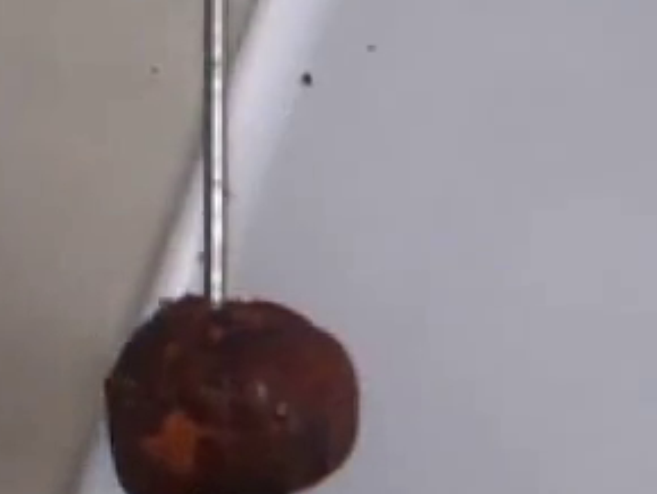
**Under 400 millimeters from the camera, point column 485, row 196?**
Yes

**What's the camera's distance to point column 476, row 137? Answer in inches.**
10.7 inches

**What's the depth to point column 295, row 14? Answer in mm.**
314 millimeters

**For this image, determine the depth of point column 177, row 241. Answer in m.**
0.310 meters

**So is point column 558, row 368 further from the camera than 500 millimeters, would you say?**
No

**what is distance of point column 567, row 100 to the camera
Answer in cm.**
26.0 centimeters

